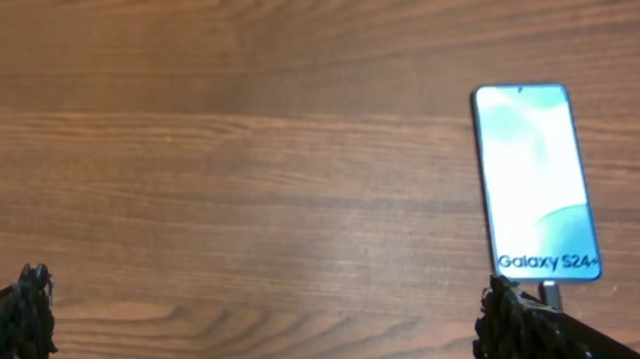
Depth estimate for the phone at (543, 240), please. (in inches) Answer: Approx. 13.4 in.
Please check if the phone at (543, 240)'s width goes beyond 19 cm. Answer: Nope.
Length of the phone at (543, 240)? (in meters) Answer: Approx. 0.156 m.
